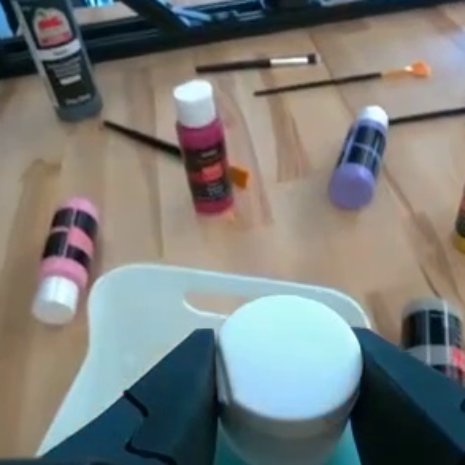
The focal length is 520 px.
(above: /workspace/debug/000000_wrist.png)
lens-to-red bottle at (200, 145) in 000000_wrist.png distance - 14.3 in
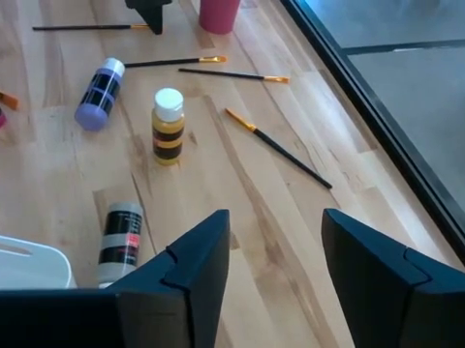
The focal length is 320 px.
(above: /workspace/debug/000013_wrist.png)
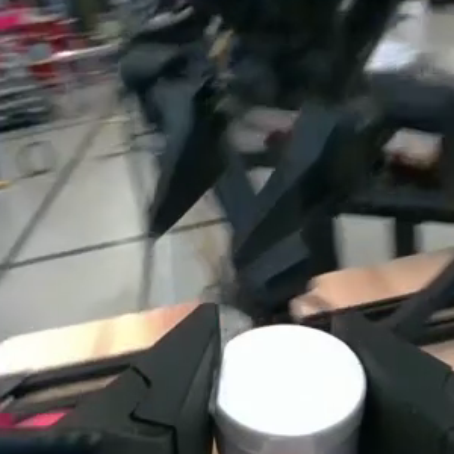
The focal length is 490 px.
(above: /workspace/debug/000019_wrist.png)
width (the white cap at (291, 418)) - 1.0 in
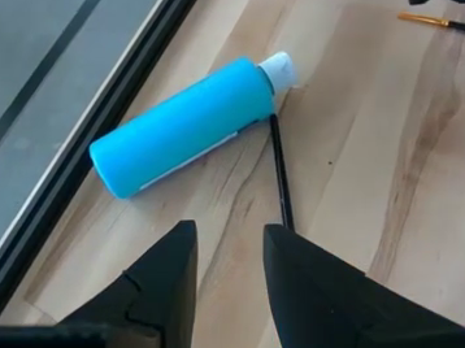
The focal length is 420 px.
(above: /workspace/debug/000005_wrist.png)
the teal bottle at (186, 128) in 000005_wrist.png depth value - 11.8 in
